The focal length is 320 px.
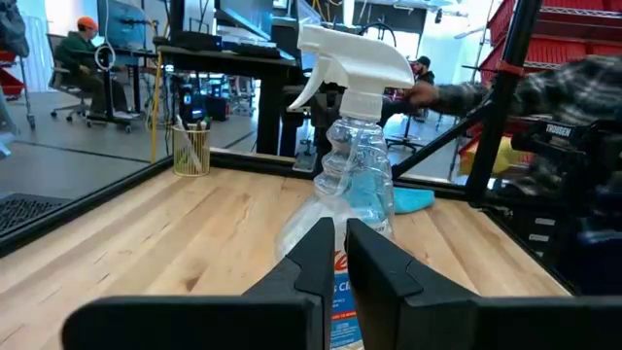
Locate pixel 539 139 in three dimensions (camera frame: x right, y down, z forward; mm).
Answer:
(563, -96, 776)

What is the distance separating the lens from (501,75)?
668 mm

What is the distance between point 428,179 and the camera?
2.656 ft

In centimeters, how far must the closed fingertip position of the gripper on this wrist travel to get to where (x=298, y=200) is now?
53.6

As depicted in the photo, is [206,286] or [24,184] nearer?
[206,286]

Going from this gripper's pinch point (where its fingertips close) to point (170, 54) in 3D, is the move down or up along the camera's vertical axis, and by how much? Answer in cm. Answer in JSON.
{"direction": "up", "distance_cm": 43.7}

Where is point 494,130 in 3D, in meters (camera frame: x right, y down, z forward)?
(0.410, -0.108, 0.710)

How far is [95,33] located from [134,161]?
7.006 ft

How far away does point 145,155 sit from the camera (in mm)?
3210

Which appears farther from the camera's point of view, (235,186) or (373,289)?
(235,186)

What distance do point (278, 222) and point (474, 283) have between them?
31.2cm

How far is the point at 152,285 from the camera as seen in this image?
1.163 feet

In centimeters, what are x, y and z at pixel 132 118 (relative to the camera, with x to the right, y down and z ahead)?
(-242.6, -80.5, 418.8)

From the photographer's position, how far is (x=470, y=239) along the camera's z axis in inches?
22.16

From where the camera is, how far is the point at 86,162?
9.178ft

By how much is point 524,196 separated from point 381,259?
2.857 feet

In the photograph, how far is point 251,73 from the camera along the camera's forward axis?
1.038 m

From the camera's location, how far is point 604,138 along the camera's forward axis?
2.305 feet

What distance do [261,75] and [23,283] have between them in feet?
2.772

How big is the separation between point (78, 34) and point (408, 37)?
4131mm

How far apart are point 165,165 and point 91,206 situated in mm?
223

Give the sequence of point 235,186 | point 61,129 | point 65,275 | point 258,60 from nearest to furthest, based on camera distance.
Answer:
point 65,275 < point 235,186 < point 258,60 < point 61,129

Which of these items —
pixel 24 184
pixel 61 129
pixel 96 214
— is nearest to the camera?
pixel 96 214

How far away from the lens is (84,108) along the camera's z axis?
4.110 metres

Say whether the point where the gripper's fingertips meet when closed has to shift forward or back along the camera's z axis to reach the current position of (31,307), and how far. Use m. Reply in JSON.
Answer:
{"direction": "forward", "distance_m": 0.196}

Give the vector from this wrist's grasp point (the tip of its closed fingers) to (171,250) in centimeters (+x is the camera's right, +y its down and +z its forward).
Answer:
(-20.2, 7.8, 31.3)

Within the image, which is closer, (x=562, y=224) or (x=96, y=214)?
(x=96, y=214)
